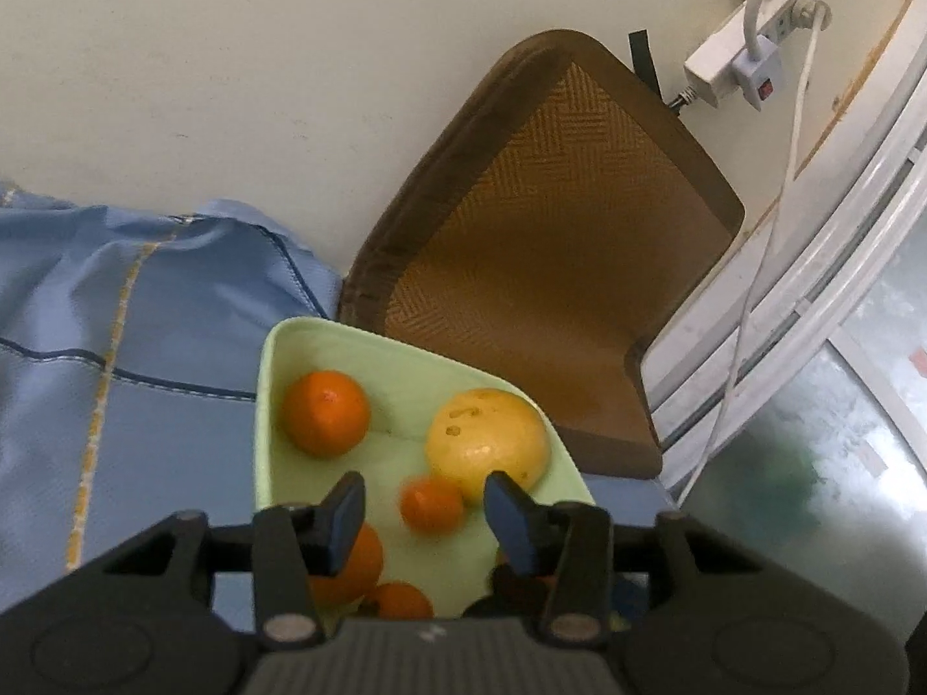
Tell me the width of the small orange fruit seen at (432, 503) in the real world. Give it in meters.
0.034 meters
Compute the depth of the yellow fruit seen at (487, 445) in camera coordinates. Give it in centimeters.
23.1 centimeters
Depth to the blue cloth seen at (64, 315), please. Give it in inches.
7.5 inches
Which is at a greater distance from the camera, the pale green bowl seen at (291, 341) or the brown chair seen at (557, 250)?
the brown chair
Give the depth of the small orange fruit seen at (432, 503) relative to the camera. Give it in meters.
0.220 meters
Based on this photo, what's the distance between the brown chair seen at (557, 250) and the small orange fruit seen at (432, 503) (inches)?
9.3 inches
